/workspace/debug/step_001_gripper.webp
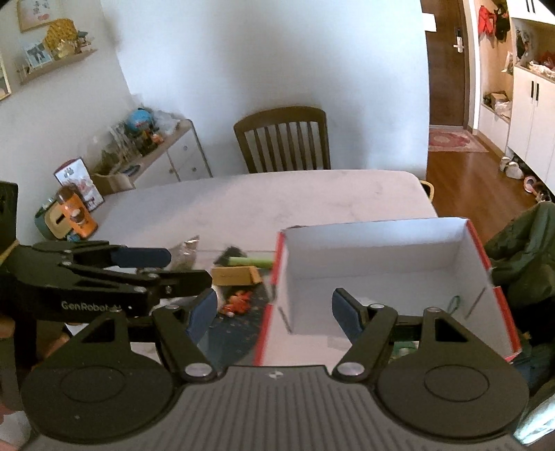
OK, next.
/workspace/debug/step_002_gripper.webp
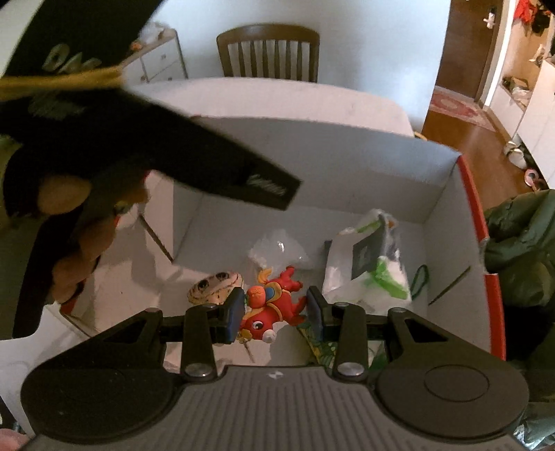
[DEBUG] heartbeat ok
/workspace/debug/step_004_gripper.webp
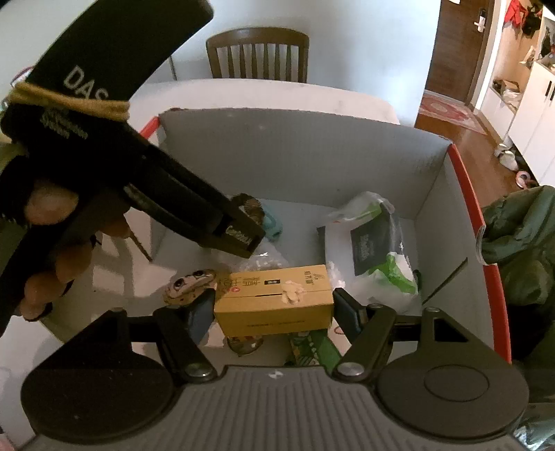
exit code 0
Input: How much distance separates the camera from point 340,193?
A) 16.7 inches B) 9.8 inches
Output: B)
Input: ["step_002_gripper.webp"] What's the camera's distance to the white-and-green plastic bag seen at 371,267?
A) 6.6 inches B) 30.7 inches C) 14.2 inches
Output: A)
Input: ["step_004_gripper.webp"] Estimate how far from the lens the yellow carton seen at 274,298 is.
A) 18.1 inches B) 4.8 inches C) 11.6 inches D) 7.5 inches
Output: B)
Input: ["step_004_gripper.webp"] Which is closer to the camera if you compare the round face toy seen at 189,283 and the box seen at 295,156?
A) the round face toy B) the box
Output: A)
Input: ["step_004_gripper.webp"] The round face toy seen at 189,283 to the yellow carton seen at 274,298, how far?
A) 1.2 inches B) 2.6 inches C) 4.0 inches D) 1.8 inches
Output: C)
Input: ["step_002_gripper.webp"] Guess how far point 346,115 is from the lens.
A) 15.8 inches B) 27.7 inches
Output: A)
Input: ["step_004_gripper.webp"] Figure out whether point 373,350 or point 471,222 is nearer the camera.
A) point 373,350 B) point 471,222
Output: A)
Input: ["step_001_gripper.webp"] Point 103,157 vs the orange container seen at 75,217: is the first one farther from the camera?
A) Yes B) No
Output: A)
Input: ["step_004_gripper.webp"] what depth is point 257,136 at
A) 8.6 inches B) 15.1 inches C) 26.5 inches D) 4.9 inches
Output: A)
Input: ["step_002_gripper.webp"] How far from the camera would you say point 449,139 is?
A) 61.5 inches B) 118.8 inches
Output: A)
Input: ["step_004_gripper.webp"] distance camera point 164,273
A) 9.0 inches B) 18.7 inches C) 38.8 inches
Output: A)
